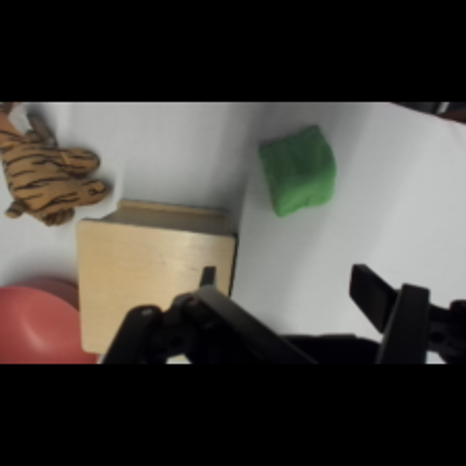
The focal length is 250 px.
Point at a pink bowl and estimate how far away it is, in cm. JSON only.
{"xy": [36, 325], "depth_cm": 37.6}
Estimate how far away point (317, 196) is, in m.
0.313
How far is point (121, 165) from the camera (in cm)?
32.1
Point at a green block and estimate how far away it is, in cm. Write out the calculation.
Pixel: (300, 171)
Endpoints: (290, 138), (311, 208)
Size in the image = √((311 − 290)² + (208 − 138)²) = 73 px
True size ≈ 9.1 cm
Distance from the camera = focal length × true size / size in the image = 250 × 9.1 / 73 = 31.2 cm
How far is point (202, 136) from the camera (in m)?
0.315
